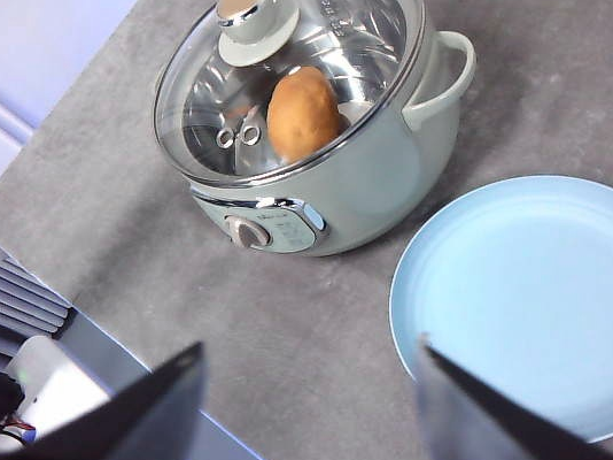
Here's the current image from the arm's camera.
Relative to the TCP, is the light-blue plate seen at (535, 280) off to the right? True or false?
True.

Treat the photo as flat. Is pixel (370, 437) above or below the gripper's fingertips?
Below.

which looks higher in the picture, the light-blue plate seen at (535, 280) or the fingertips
The light-blue plate seen at (535, 280).

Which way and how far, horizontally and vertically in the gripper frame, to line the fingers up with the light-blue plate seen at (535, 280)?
6.6 inches to the right / 3.4 inches down.

